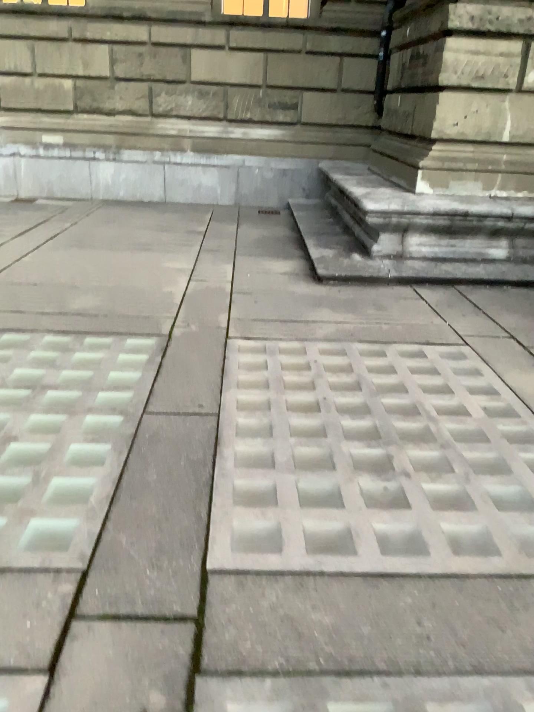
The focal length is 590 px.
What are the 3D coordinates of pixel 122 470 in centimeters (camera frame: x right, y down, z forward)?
(-62, 53, 254)

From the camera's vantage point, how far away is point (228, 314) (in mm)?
4527

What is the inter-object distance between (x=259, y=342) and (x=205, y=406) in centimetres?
99

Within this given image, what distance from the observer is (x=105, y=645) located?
1705 millimetres

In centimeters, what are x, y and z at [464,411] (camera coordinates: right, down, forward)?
(109, 35, 325)

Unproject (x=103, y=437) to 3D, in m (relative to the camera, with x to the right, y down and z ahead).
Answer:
(-0.77, 0.42, 2.80)

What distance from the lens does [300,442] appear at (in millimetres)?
2859

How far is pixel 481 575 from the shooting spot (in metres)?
2.05

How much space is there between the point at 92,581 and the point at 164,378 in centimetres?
161

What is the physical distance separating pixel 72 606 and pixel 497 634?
1.31 m

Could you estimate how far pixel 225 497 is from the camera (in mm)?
2412

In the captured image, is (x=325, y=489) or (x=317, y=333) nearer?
(x=325, y=489)

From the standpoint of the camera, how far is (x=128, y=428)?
113 inches

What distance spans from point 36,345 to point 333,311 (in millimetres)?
2254

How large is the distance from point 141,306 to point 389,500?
2.79 metres

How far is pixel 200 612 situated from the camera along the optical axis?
72.6 inches

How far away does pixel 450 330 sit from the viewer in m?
4.39

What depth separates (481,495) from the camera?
98.2 inches

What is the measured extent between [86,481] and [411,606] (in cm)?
137

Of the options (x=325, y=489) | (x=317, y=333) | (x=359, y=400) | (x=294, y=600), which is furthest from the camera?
(x=317, y=333)

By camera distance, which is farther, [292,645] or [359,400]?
[359,400]

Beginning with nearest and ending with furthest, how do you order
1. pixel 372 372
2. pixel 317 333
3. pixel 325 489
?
pixel 325 489
pixel 372 372
pixel 317 333
